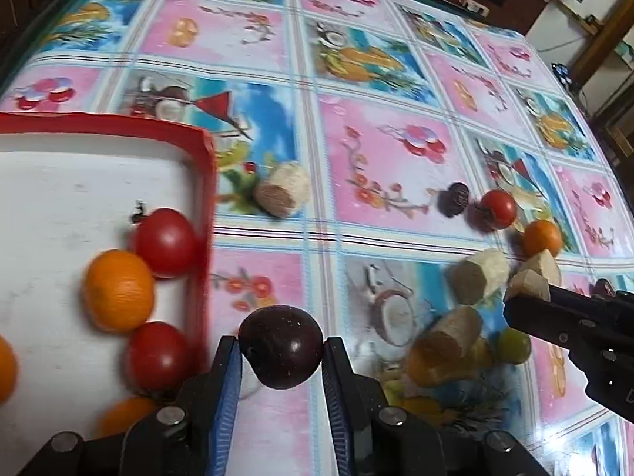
the dark plum width across: 26 mm
the red tray depth (from camera): 180 mm
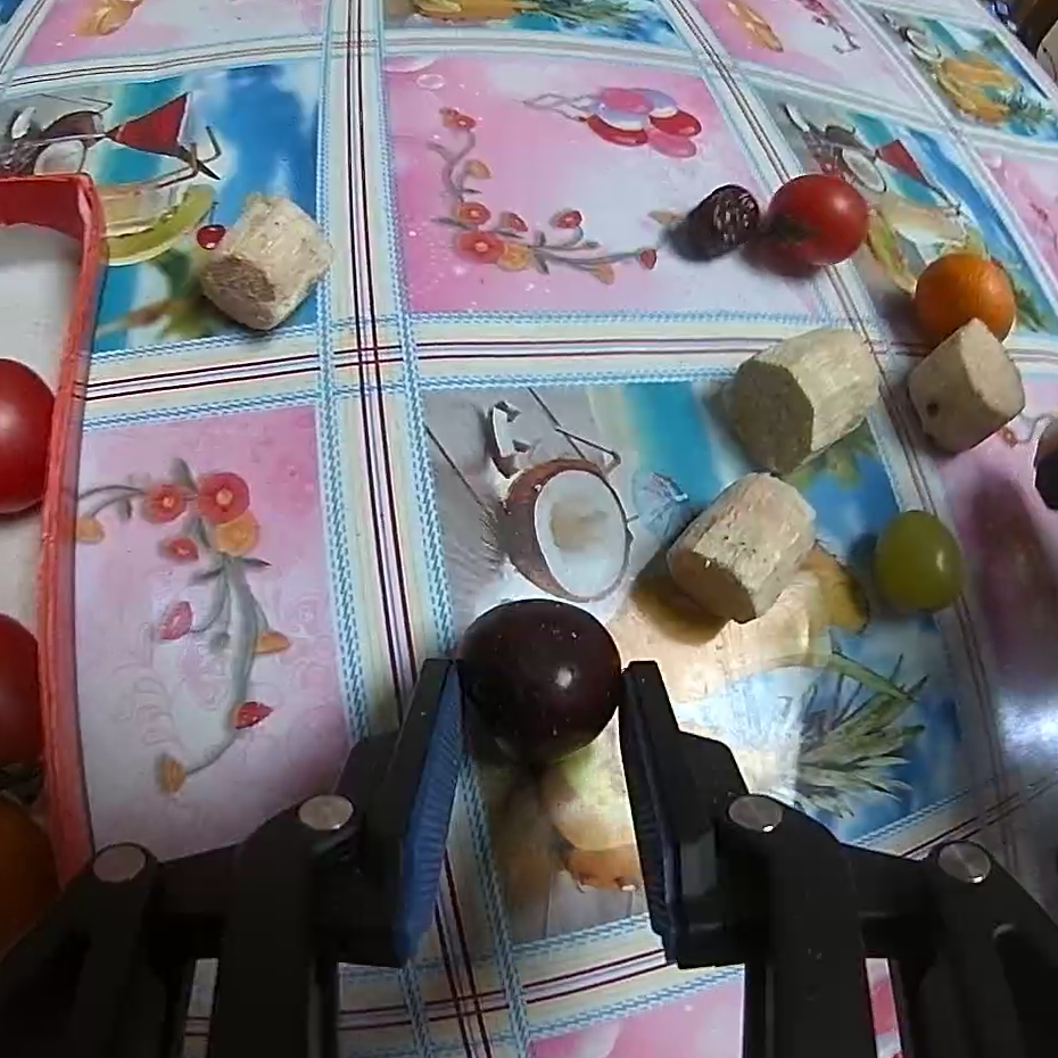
the dark purple round fruit width across: 26 mm
the dark purple round fruit depth (from camera): 108 mm
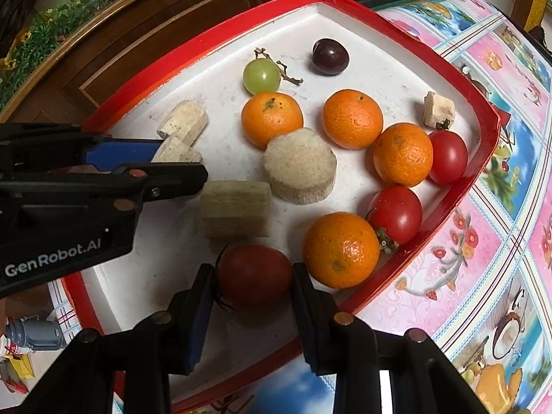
the dark red tomato width across: 33 mm
the dark red tomato depth (from camera): 101 mm
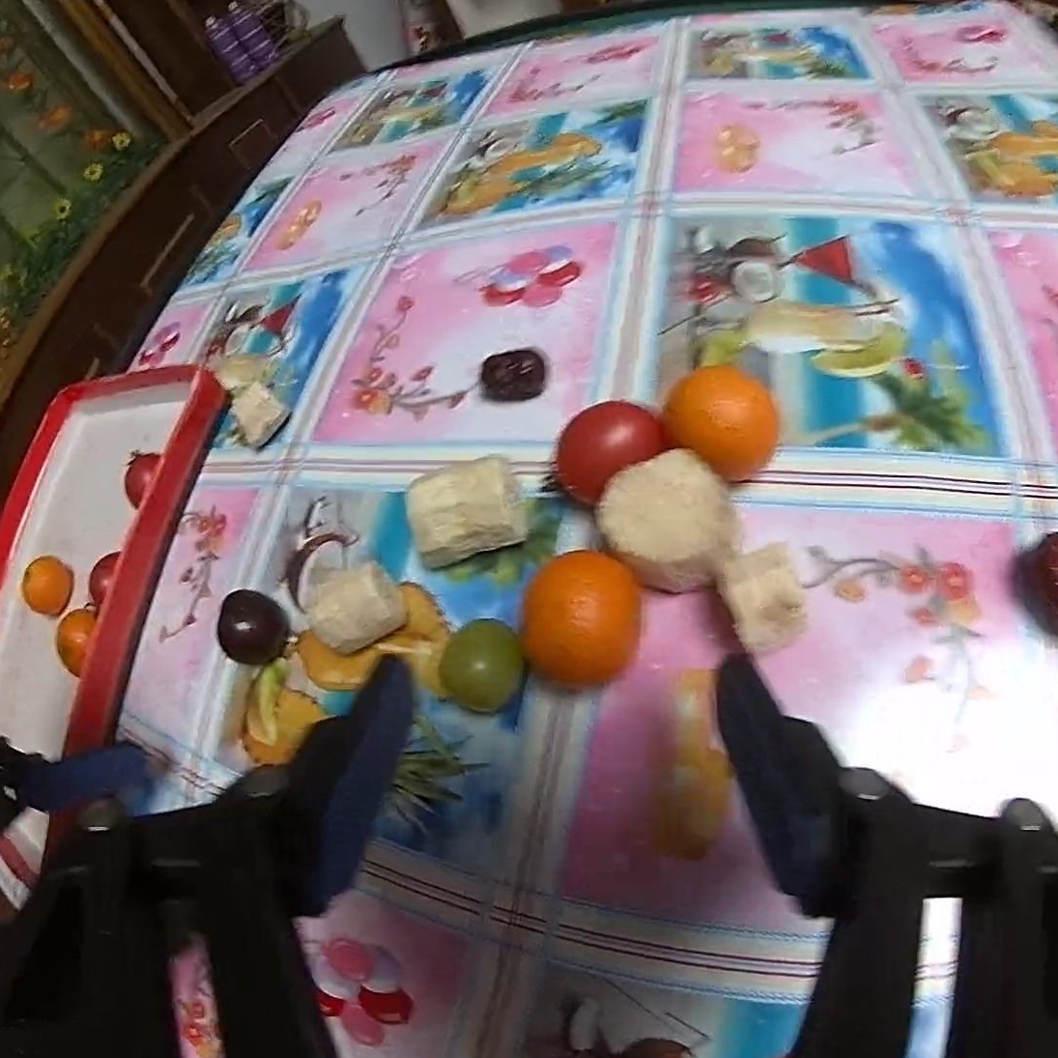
the orange depth (from camera): 141 mm
